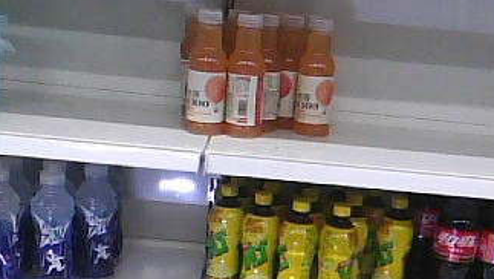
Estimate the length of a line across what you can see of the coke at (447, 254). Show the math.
Physical size ≈ 7.8 cm
Edges: (431, 252), (475, 258)
Apparent size = sqrt((475 - 431)^2 + (258 - 252)^2) = 44 px
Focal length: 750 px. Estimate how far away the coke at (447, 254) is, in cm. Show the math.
Depth = focal length * physical size / apparent size = 750 * 7.8 / 44 = 133.0 cm
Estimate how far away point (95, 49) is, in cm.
144.6
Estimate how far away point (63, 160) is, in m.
1.15
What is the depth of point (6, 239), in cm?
127.3
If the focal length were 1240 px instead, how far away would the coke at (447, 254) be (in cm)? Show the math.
Depth = focal length * physical size / apparent size = 1240 * 7.8 / 44 = 219.8 cm
